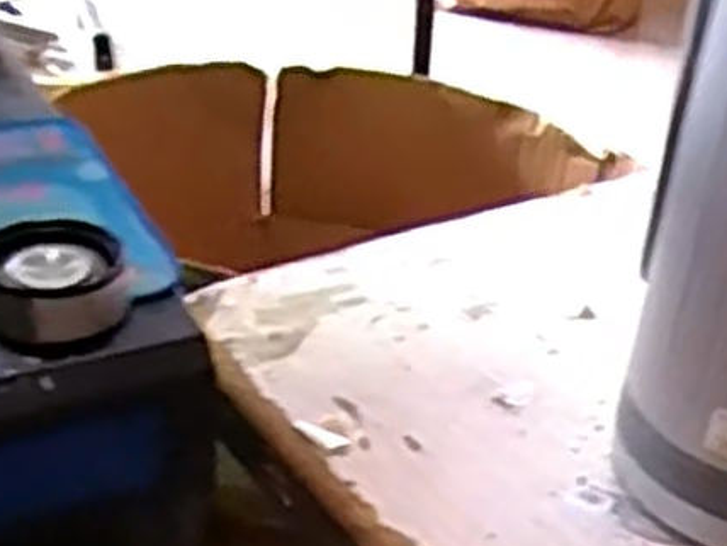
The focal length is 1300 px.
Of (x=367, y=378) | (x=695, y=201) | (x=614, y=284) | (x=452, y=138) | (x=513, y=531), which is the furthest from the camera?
(x=452, y=138)

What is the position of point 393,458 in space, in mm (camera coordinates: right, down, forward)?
(16, 99, 696)

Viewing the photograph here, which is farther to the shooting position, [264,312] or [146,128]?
[146,128]

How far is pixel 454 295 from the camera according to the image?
837 mm

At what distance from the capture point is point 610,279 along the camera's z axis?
2.829ft

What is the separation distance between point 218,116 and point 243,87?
4.5 cm

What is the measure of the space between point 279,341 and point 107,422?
0.150 meters

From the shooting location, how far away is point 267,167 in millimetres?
1575

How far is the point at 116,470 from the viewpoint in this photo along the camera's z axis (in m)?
0.685

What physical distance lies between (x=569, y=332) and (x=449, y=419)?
4.77 inches

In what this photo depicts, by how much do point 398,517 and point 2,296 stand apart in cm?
21.9

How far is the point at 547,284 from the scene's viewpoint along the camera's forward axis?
851mm

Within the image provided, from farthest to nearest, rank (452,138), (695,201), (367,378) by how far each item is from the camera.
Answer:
(452,138) > (367,378) > (695,201)

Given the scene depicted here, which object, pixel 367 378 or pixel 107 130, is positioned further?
pixel 107 130

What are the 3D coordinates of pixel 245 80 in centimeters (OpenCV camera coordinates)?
(-13.2, -21.6, 148.6)

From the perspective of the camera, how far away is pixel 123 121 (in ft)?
4.726

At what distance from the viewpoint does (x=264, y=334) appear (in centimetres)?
78.8

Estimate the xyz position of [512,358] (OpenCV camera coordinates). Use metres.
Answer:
(0.090, 0.051, 0.782)

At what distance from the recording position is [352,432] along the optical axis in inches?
27.94

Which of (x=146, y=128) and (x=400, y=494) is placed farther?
(x=146, y=128)

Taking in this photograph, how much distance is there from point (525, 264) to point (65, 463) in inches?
13.76

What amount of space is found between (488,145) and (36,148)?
2.992 feet

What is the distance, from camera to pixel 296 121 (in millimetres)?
1546
